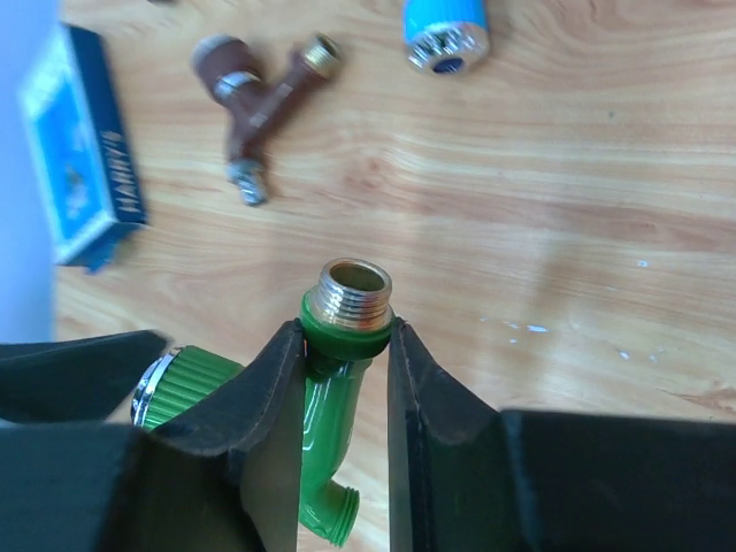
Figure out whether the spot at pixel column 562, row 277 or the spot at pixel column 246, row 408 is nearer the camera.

the spot at pixel column 246, row 408

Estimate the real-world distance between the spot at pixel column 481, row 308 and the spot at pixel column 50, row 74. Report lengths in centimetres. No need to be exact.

45 cm

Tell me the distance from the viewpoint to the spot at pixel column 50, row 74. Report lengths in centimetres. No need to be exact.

44 cm

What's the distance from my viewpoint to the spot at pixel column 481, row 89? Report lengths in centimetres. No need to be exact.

24 cm

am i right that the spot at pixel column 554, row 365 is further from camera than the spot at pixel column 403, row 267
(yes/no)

no

